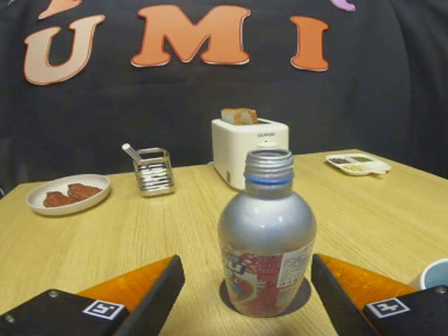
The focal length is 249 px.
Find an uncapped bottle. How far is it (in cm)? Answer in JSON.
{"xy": [267, 244], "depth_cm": 13.7}
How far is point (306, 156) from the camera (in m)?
0.736
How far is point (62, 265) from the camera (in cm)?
23.9
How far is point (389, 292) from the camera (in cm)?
8.5
